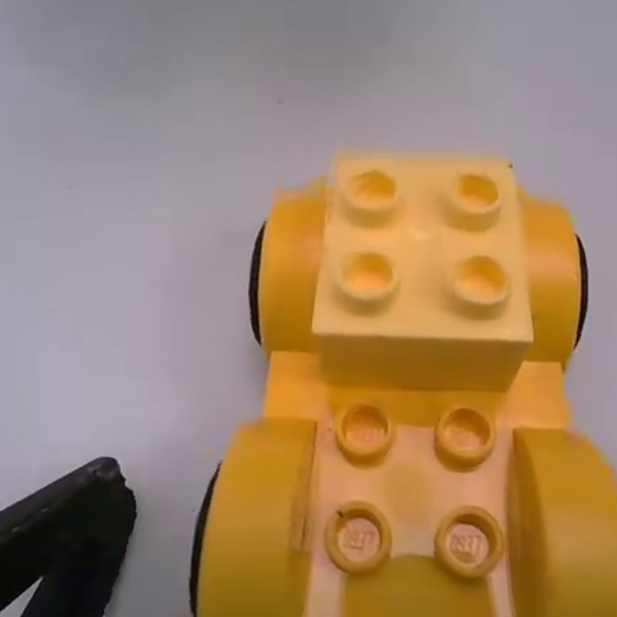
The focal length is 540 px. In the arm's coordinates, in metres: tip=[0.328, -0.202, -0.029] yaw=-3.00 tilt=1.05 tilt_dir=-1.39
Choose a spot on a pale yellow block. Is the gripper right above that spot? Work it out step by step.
Pale yellow block: pixel (422, 275)
Spot straight below the gripper: (386, 491)
Gap right in the image ≈ 0.009 m
Gap up in the image ≈ 0.025 m
Image right, in the arm's axes = (cos(yaw), sin(yaw)) = (cos(-3.00), sin(-3.00)) = (-0.990, -0.141)
Image up, in the arm's axes = (-sin(yaw), cos(yaw)) = (0.141, -0.990)
Move = gap right · image right + gap up · image up = 0.009 · (-0.990, -0.141) + 0.025 · (0.141, -0.990) = (-0.005, -0.026) m
Target = tip + move = (0.328, -0.202) + (-0.005, -0.026) = (0.323, -0.228) m
Distance to move = √((-0.005)² + (-0.026)²) = 0.026 m
Lined up (within 0.02 m)? 0.026 ≥ 0.02, so no
